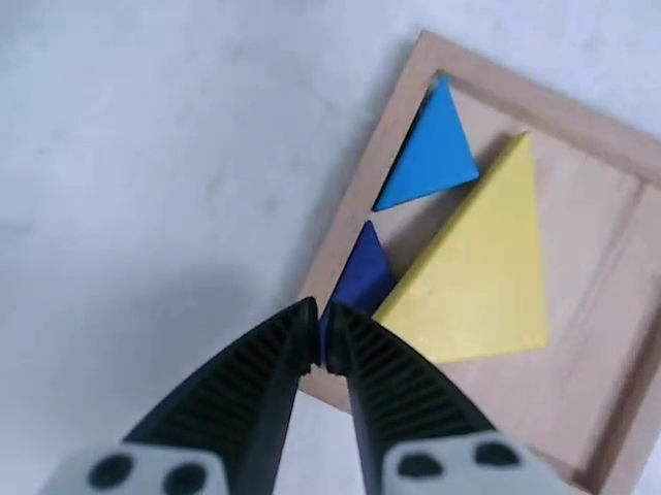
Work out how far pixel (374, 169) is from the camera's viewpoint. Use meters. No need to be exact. 0.15 m
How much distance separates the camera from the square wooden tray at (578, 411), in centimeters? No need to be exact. 16 cm
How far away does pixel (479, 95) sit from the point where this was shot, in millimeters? 158 mm
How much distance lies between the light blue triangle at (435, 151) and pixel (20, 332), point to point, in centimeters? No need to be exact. 15 cm
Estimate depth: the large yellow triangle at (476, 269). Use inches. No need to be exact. 6 in
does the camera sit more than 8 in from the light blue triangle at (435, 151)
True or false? false
